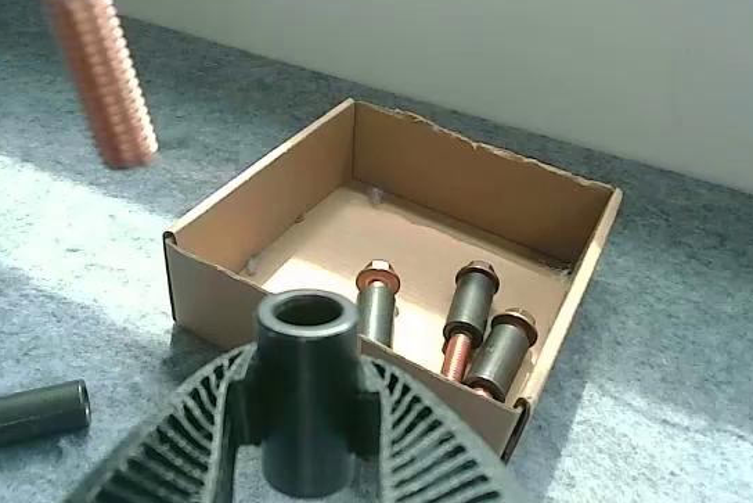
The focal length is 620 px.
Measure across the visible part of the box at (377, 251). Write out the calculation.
Physical span ≈ 15.2 cm
Endpoints: (220, 190), (568, 326)
Apparent span = √((568 - 220)² + (326 - 190)²) = 374 px
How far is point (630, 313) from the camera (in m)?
0.310
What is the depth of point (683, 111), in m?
0.400
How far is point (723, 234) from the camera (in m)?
0.370
